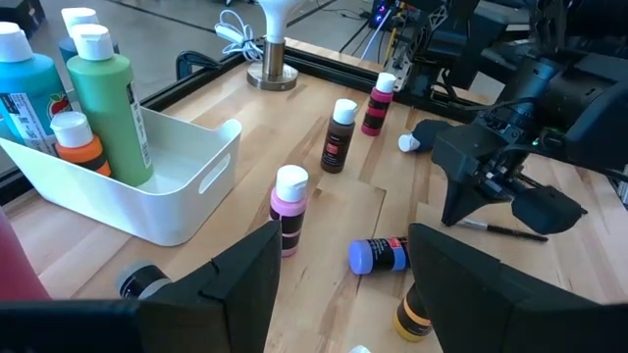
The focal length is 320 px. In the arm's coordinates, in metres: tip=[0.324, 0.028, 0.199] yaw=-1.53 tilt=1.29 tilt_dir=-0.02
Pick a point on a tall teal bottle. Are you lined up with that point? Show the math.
Tall teal bottle: at (24, 93)
Spot straight below the gripper: below the image
Gap right in the image ≈ -0.241 m
Gap up in the image ≈ 0.170 m
Image right, in the arm's axes = (cos(yaw), sin(yaw)) = (cos(-1.53), sin(-1.53)) = (0.041, -0.999)
Image up, in the arm's axes = (-sin(yaw), cos(yaw)) = (0.999, 0.041)
Move = gap right * image right + gap up * image up = -0.241 * (0.041, -0.999) + 0.170 * (0.999, 0.041) = (0.160, 0.248) m
New position = tip + move = (0.324, 0.028) + (0.160, 0.248) = (0.484, 0.276) m
Distance to move = sqrt(0.160^2 + 0.248^2) = 0.295 m
Lined up (within 0.02 m)? 0.295 >= 0.02, so no
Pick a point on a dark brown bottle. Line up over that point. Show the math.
Dark brown bottle: at (338, 136)
Spot straight below the gripper: below the image
Gap right in the image ≈ 0.038 m
Gap up in the image ≈ 0.282 m
Image right, in the arm's axes = (cos(yaw), sin(yaw)) = (cos(-1.53), sin(-1.53)) = (0.041, -0.999)
Image up, in the arm's axes = (-sin(yaw), cos(yaw)) = (0.999, 0.041)
Move = gap right * image right + gap up * image up = 0.038 * (0.041, -0.999) + 0.282 * (0.999, 0.041) = (0.283, -0.026) m
New position = tip + move = (0.324, 0.028) + (0.283, -0.026) = (0.607, 0.002) m
Distance to move = sqrt(0.283^2 + (-0.026)^2) = 0.284 m
Lined up before the move (within 0.02 m)? 0.284 >= 0.02, so no
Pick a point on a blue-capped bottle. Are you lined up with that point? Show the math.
Blue-capped bottle: at (378, 256)
Spot straight below the gripper: below the image
Gap right in the image ≈ 0.080 m
Gap up in the image ≈ 0.129 m
Image right, in the arm's axes = (cos(yaw), sin(yaw)) = (cos(-1.53), sin(-1.53)) = (0.041, -0.999)
Image up, in the arm's axes = (-sin(yaw), cos(yaw)) = (0.999, 0.041)
Move = gap right * image right + gap up * image up = 0.080 * (0.041, -0.999) + 0.129 * (0.999, 0.041) = (0.132, -0.075) m
New position = tip + move = (0.324, 0.028) + (0.132, -0.075) = (0.456, -0.047) m
Distance to move = sqrt(0.132^2 + (-0.075)^2) = 0.152 m
Lined up (within 0.02 m)? 0.152 >= 0.02, so no
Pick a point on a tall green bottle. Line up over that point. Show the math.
Tall green bottle: at (106, 93)
Spot straight below the gripper: below the image
Gap right in the image ≈ -0.191 m
Gap up in the image ≈ 0.196 m
Image right, in the arm's axes = (cos(yaw), sin(yaw)) = (cos(-1.53), sin(-1.53)) = (0.041, -0.999)
Image up, in the arm's axes = (-sin(yaw), cos(yaw)) = (0.999, 0.041)
Move = gap right * image right + gap up * image up = -0.191 * (0.041, -0.999) + 0.196 * (0.999, 0.041) = (0.188, 0.199) m
New position = tip + move = (0.324, 0.028) + (0.188, 0.199) = (0.512, 0.227) m
Distance to move = sqrt(0.188^2 + 0.199^2) = 0.274 m
Lined up before the move (within 0.02 m)? 0.274 >= 0.02, so no
